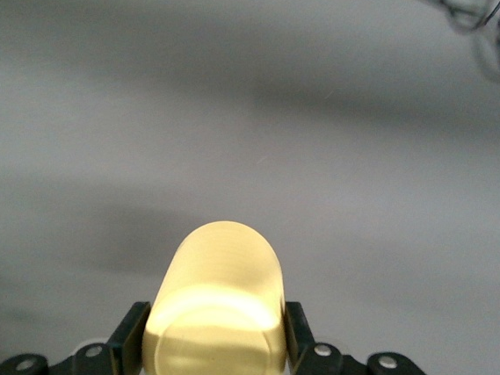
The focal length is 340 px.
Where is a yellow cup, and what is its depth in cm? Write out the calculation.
Pixel: (213, 343)
Opposite edges: (149, 316), (282, 316)
Size in the image = 282 - 149 = 133 px
Physical size: about 5.2 cm
Distance = focal length * physical size / size in the image = 340 * 5.2 / 133 = 13.3 cm
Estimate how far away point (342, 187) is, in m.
0.42
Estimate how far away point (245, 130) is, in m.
0.41
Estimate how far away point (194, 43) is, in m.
0.39
